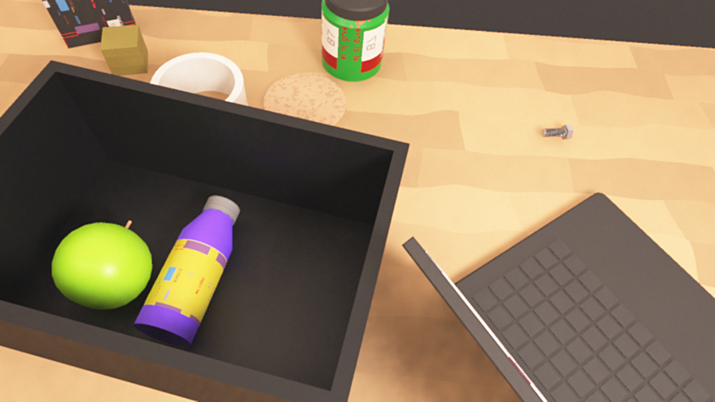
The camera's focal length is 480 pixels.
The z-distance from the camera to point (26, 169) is 15.0 inches.
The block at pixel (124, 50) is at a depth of 20.7 inches.
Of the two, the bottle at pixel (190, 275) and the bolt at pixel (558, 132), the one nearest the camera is the bottle.
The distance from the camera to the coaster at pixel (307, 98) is 21.5 inches.
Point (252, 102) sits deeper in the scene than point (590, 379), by 6.0 inches.
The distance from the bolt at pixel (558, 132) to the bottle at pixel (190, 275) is 16.2 inches.
